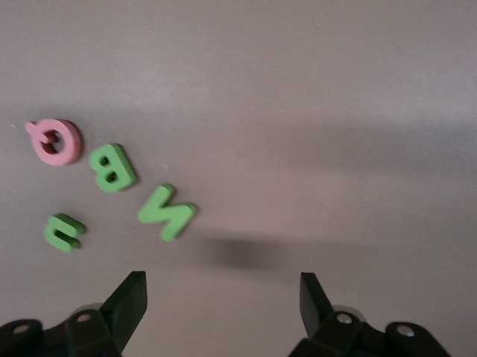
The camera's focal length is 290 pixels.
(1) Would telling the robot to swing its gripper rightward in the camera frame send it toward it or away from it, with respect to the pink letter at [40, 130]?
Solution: Away from it
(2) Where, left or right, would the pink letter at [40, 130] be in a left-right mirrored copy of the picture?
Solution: Right
